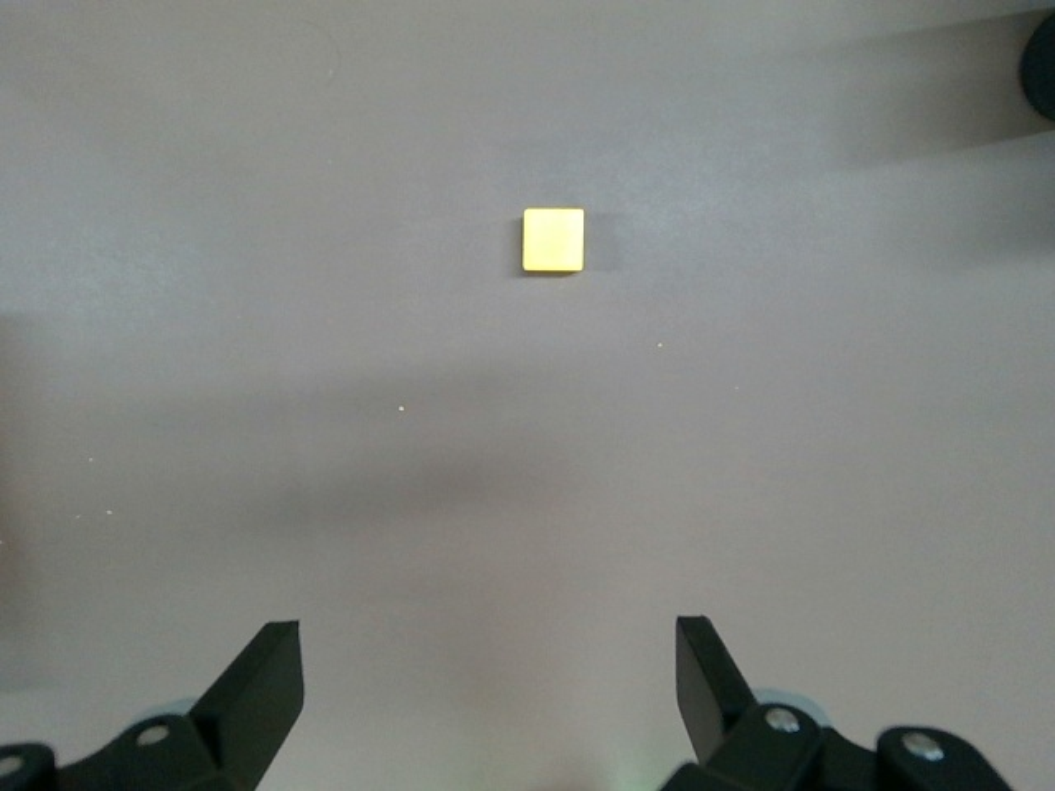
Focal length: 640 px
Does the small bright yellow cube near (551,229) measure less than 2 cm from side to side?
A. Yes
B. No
B.
